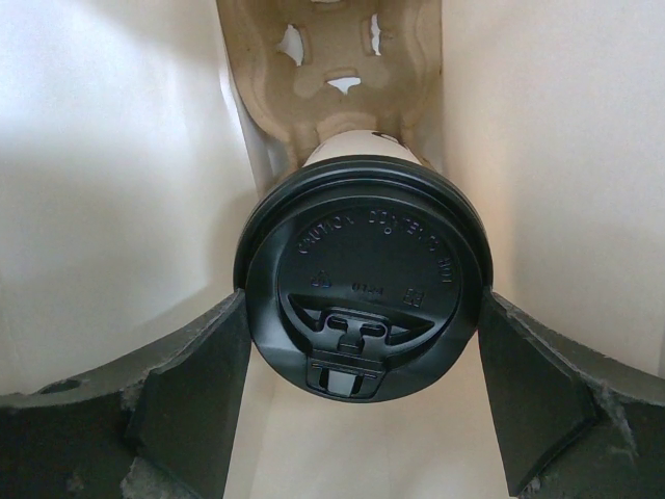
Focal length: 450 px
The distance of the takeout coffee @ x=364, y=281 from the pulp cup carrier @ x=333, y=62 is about 5 in.
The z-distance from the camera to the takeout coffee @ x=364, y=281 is 6 in.
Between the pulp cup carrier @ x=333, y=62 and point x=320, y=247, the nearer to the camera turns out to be point x=320, y=247.
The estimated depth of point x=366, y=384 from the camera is 6 in.
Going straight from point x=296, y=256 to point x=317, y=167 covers 1 in.
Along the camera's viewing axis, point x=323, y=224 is 5 in out.
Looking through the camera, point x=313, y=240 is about 5 in away.
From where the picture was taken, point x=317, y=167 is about 5 in away.
